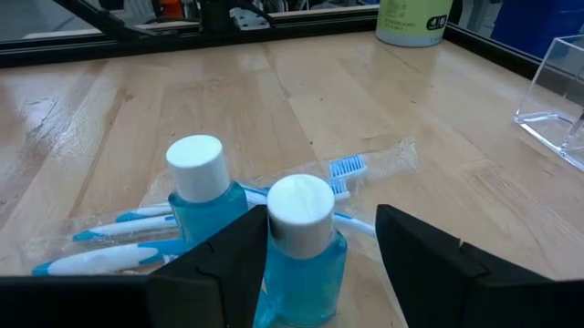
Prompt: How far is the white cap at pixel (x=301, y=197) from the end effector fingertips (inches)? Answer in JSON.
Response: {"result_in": 0.6}

